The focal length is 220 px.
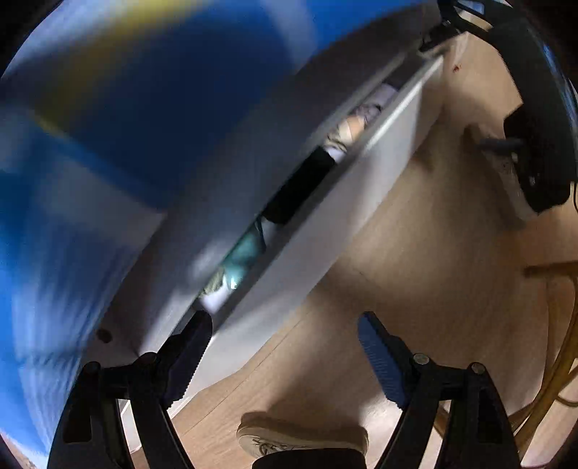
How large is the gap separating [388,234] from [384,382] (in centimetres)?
32.3

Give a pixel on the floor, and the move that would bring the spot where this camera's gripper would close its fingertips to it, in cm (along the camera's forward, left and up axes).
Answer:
(433, 252), offset (19.5, -26.1, 3.2)

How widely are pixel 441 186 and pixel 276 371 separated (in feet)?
1.540

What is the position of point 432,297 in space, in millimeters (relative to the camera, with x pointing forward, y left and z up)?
(313, -254, -80)

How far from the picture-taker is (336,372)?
33.8cm

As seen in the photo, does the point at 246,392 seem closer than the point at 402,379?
No

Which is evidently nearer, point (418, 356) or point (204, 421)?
point (418, 356)

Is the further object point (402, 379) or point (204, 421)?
point (204, 421)

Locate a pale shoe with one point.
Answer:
(299, 436)

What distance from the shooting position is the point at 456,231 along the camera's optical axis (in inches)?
12.45

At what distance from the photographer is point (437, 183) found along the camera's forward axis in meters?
0.338

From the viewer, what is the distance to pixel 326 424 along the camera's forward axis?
1.048 ft

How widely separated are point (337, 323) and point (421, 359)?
298 millimetres

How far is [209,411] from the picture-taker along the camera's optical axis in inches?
15.34

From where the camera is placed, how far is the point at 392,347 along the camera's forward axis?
0.265ft

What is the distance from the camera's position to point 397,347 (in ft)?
0.264

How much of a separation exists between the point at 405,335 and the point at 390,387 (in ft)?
1.008

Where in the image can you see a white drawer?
(365, 201)

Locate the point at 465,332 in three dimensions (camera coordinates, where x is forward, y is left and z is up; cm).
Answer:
(28.1, -32.4, -14.6)

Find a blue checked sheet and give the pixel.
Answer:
(108, 108)

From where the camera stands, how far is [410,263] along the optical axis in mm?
336
